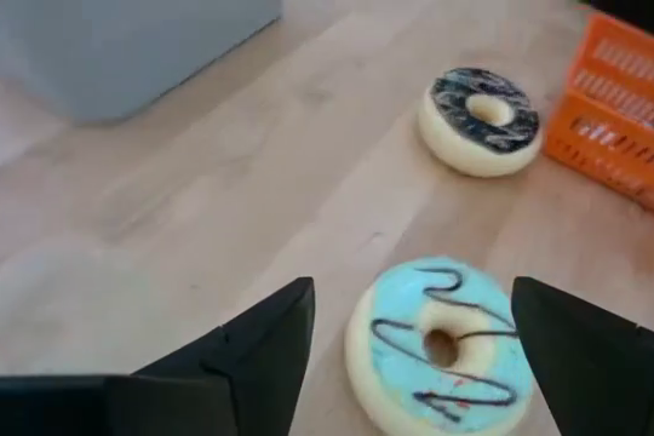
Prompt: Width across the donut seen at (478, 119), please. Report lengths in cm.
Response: Just about 7.9 centimetres.

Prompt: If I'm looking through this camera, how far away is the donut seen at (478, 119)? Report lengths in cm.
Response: Approximately 24.0 centimetres.

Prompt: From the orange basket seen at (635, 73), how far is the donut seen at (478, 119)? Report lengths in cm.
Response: roughly 15.2 centimetres

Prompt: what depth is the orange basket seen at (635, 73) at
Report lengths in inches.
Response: Somewhere near 11.6 inches.

